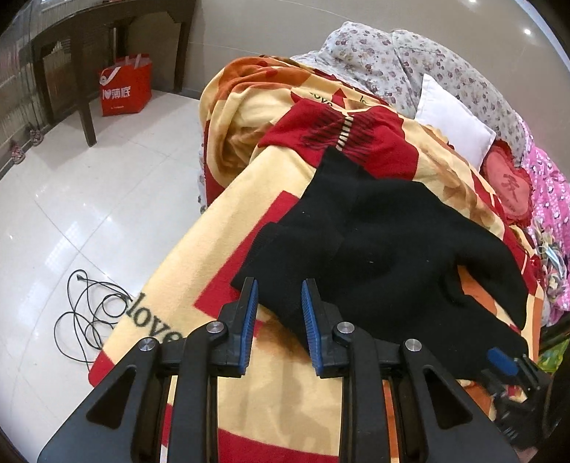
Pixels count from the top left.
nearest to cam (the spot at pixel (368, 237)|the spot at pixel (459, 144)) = spot at pixel (368, 237)
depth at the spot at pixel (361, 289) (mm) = 184
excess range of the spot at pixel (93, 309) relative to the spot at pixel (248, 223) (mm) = 277
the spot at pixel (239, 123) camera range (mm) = 383
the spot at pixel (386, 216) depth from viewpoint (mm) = 237
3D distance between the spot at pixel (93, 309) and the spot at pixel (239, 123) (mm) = 700
